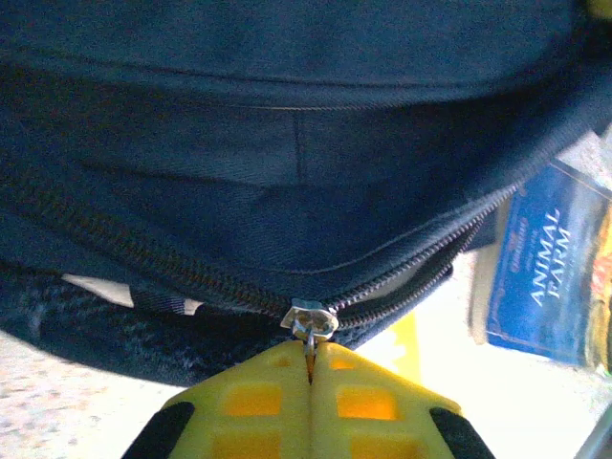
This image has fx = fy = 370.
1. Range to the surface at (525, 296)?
26.3 centimeters.
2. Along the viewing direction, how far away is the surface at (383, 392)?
7.0 centimeters.
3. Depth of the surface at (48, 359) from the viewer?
14.7 centimeters.
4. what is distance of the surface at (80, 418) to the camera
15.1 centimeters.
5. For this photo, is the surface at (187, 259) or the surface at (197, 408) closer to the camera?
The surface at (197, 408).
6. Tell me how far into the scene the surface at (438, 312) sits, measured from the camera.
24.1 centimeters.
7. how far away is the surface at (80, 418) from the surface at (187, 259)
10.4 centimeters.
